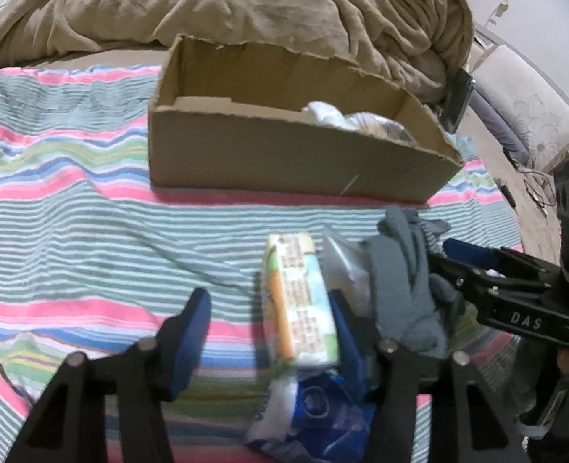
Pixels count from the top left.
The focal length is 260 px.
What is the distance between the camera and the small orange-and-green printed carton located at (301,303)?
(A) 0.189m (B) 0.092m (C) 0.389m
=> (B) 0.092m
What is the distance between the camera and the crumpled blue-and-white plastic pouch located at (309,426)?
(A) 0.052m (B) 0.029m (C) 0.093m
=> (C) 0.093m
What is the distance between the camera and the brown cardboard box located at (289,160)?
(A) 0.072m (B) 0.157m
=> (B) 0.157m
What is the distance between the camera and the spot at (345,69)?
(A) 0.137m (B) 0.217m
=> (B) 0.217m
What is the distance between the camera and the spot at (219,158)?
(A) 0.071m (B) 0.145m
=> (B) 0.145m
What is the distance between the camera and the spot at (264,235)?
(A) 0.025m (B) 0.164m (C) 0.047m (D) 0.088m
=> (B) 0.164m
